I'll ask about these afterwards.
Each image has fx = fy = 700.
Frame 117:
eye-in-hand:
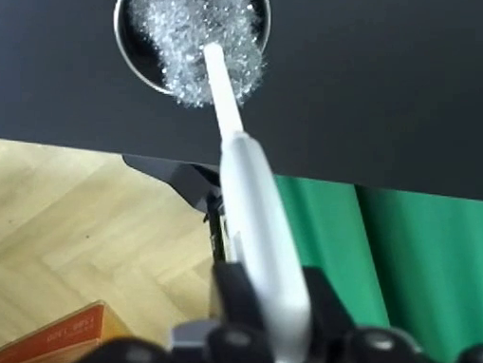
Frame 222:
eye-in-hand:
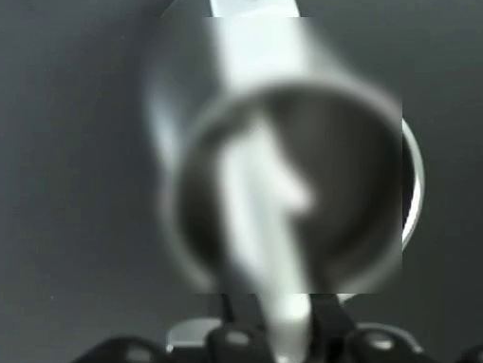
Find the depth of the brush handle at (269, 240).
About 0.17 m.
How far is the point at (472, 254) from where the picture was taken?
About 0.52 m.
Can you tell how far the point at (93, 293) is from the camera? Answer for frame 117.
About 1.79 m.
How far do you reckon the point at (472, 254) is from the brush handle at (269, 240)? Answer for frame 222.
About 0.39 m.
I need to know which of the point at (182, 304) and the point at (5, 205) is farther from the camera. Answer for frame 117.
The point at (182, 304).
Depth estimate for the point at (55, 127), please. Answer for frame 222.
About 0.45 m.
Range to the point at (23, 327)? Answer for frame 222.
About 0.50 m.
